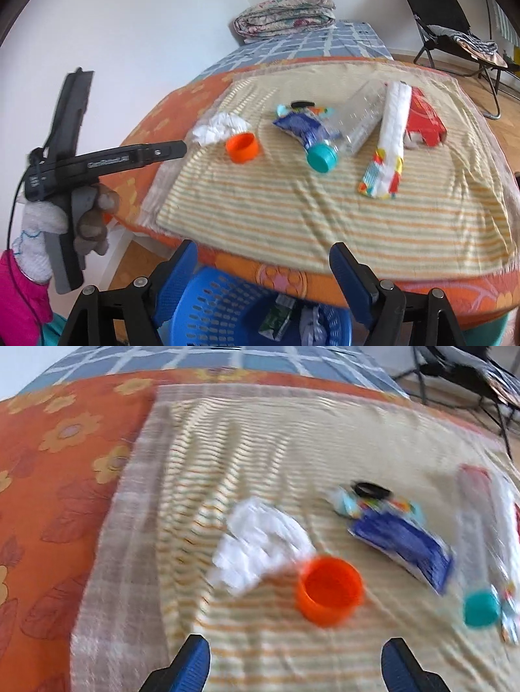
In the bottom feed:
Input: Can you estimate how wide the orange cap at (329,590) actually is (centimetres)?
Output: 5cm.
